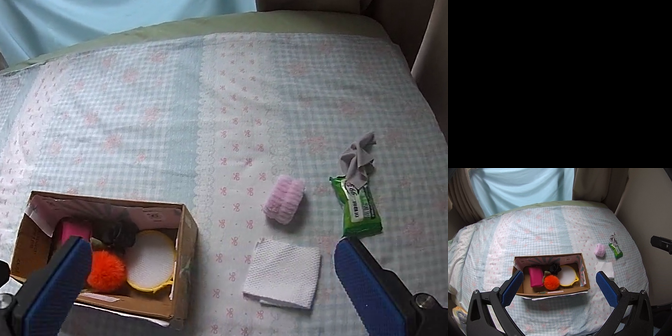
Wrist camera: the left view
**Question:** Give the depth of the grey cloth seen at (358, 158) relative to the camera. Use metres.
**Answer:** About 0.456 metres.

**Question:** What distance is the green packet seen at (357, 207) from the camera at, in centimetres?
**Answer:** Close to 42.6 centimetres.

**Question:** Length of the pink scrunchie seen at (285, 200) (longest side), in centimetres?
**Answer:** Approximately 8.0 centimetres.

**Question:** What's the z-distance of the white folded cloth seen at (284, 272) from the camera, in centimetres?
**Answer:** Somewhere near 42.6 centimetres.

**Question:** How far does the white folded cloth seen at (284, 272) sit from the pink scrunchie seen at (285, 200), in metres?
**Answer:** Roughly 0.118 metres in a straight line.

